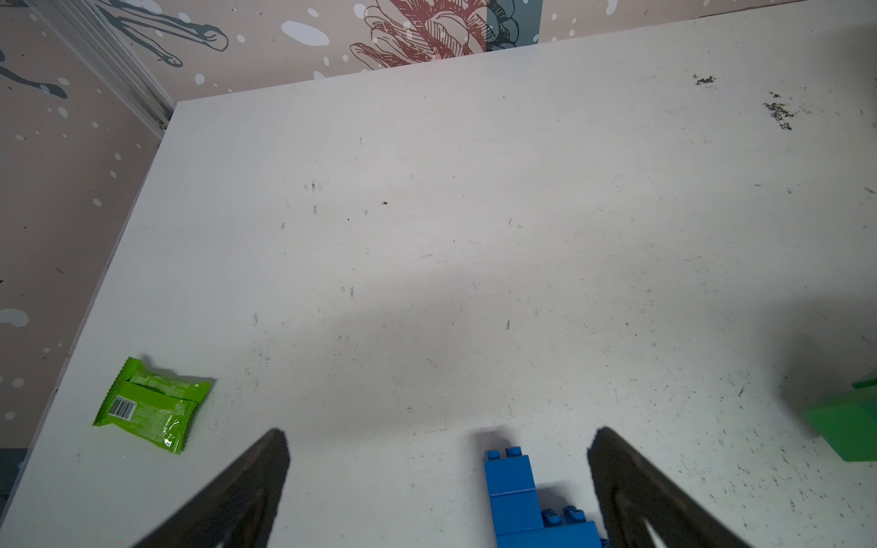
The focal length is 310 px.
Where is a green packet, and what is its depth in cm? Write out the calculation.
Position in the image: (150, 402)
Edge pixels: (109, 389), (191, 417)
Apparent span = sqrt((191 - 109)**2 + (417 - 389)**2) = 87 px
Real span ~ 7.9 cm
Depth = focal length * real span / apparent span = 310 * 7.9 / 87 = 28.1 cm
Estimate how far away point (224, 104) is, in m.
0.478
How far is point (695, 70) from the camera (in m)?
0.431
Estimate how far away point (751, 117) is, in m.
0.383
